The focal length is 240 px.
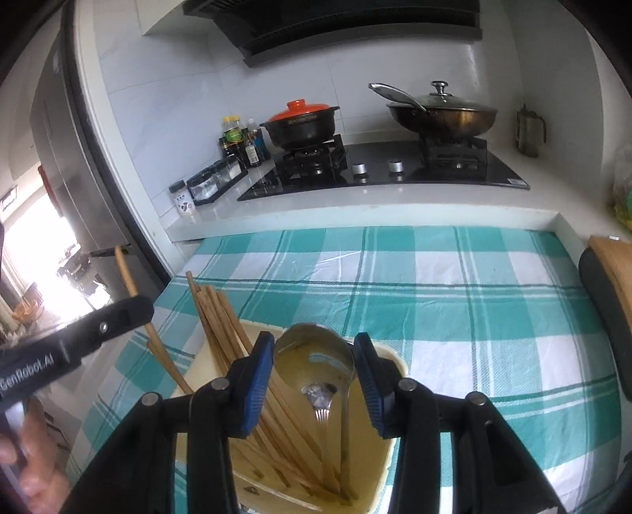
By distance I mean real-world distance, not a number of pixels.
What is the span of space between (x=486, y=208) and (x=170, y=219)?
85.1 cm

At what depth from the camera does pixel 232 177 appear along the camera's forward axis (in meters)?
0.81

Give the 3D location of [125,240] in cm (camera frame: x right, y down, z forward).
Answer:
(-68.5, -12.1, 69.3)

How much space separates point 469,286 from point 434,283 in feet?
0.19

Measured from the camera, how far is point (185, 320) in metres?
0.41

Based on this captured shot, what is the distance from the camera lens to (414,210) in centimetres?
41.4

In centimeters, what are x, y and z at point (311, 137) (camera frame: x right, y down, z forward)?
(-0.2, -39.3, 62.5)

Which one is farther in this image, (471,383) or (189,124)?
(189,124)

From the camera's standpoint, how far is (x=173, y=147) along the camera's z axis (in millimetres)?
648

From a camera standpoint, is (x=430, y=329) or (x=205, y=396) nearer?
(x=205, y=396)

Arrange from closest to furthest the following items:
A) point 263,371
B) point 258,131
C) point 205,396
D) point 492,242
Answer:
point 205,396
point 263,371
point 492,242
point 258,131

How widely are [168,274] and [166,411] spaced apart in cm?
78.4

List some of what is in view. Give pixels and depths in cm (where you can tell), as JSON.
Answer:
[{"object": "yellow holder", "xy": [370, 461]}, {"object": "checked tablecloth", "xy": [474, 316], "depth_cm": 26.9}, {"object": "stove", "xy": [379, 170], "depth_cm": 55.5}, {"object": "spoon", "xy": [314, 356], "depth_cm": 11.2}, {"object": "pot", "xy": [302, 123], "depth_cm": 57.9}]

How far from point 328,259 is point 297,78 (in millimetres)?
820

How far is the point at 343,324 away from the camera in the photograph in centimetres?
32.5

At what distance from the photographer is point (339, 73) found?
69.0cm

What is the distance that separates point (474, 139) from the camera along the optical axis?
47.1cm

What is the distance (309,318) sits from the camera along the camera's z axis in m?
0.35
